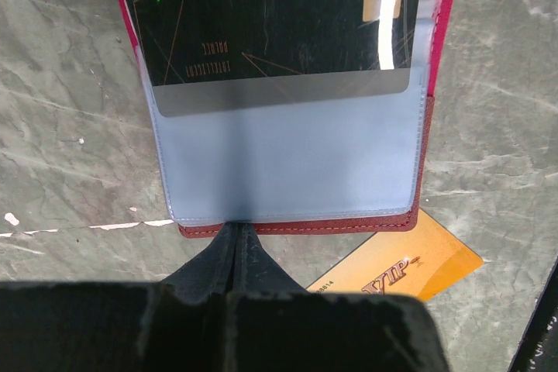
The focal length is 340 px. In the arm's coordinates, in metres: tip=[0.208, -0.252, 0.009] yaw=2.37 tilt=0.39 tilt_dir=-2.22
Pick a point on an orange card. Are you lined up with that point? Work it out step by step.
Orange card: pixel (400, 267)
Spot straight below the gripper: (241, 221)
Gap right in the image ≈ 0.077 m
Gap up in the image ≈ -0.025 m
Image right, in the arm's axes = (cos(yaw), sin(yaw)) = (cos(2.37), sin(2.37)) = (-0.717, 0.697)
Image up, in the arm's axes = (-sin(yaw), cos(yaw)) = (-0.697, -0.717)
Move = gap right × image right + gap up × image up = 0.077 × (-0.717, 0.697) + (-0.025) × (-0.697, -0.717) = (-0.038, 0.072) m
Target = tip + move = (0.208, -0.252) + (-0.038, 0.072) = (0.170, -0.180) m
Distance to move = √((-0.038)² + 0.072²) = 0.081 m
Lined up (within 0.02 m)? 0.081 ≥ 0.02, so no
